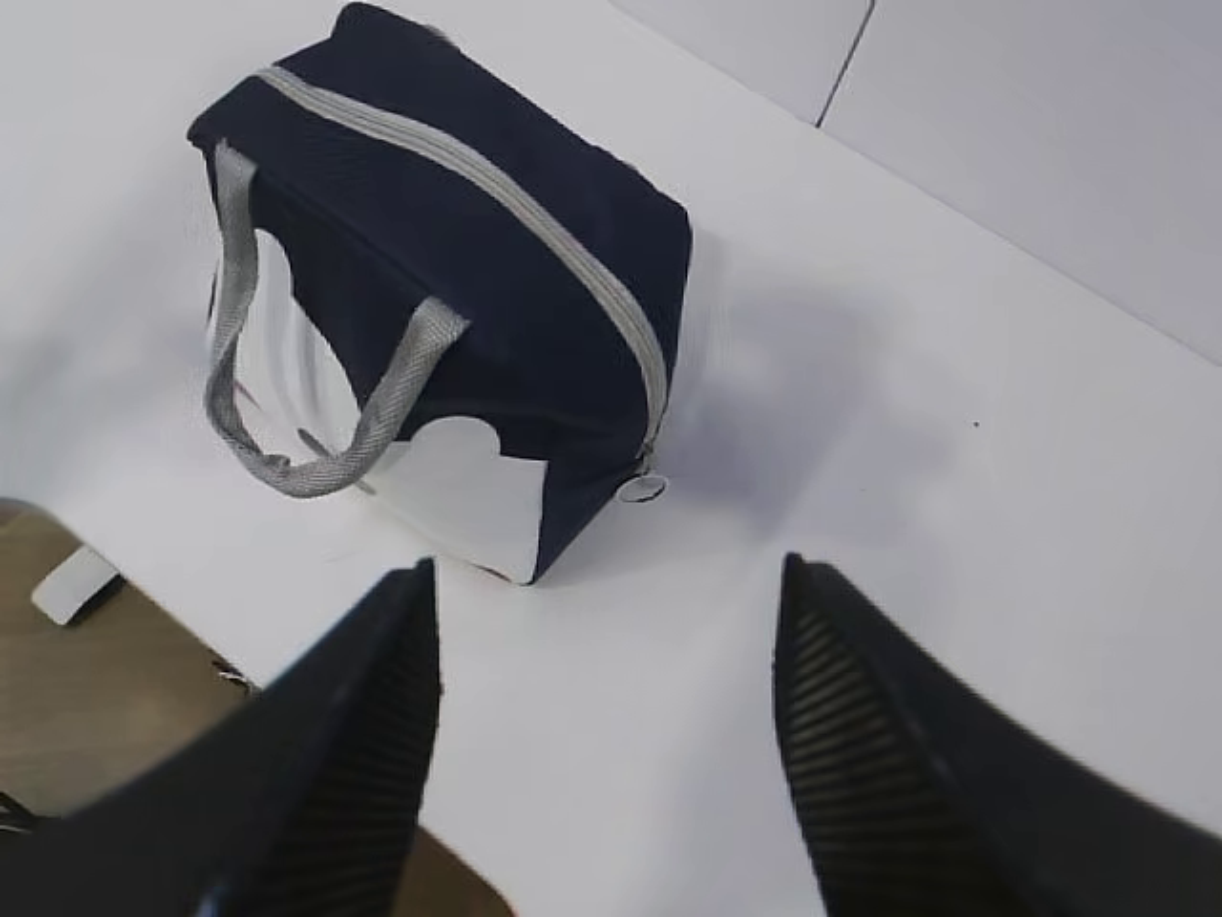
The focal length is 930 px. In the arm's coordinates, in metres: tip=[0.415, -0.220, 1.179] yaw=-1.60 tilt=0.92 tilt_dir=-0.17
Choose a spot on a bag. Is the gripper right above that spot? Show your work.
Bag: pixel (480, 249)
Going straight down, the gripper lands at: (442, 840)
Gap right in the image ~ -0.012 m, ignoring height (the point only appears right of the landing spot because of the viewpoint)
Gap up in the image ~ 0.192 m
Image right, in the arm's axes = (cos(yaw), sin(yaw)) = (cos(-1.60), sin(-1.60)) = (-0.029, -1.000)
Image up, in the arm's axes = (-sin(yaw), cos(yaw)) = (1.000, -0.029)
Move = gap right * image right + gap up * image up = -0.012 * (-0.029, -1.000) + 0.192 * (1.000, -0.029) = (0.192, 0.006) m
Goal = tip + move = (0.415, -0.220) + (0.192, 0.006) = (0.607, -0.214) m
Distance to move = sqrt(0.192**2 + 0.006**2) = 0.192 m
Lined up (within 0.02 m)? 0.192 >= 0.02, so no
